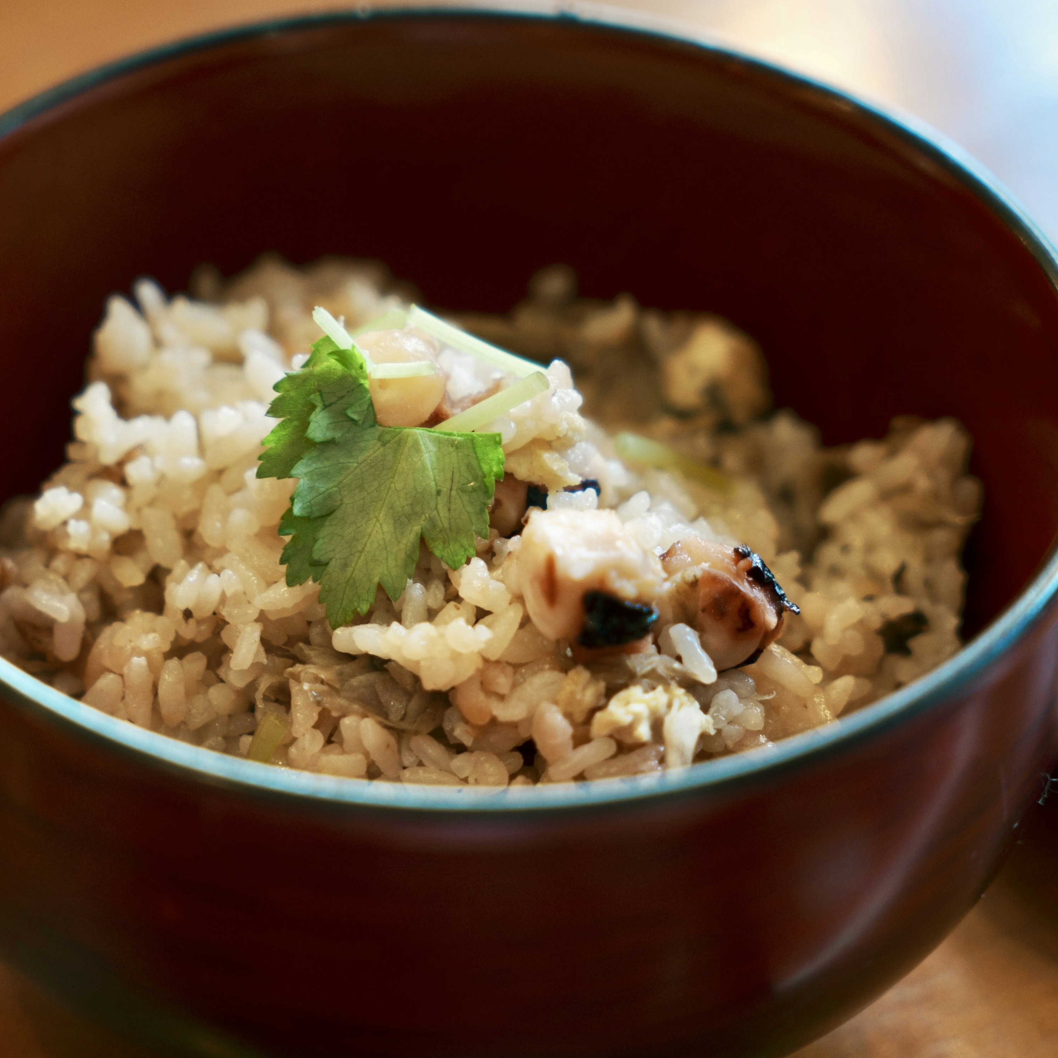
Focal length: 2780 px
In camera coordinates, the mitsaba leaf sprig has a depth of 26.4 cm.
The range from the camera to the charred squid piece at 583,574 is 25.0 cm.
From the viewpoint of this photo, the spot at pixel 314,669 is 26.2 cm away.
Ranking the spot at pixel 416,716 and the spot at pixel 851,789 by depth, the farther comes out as the spot at pixel 416,716.
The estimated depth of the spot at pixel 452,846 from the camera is 21.7 cm.
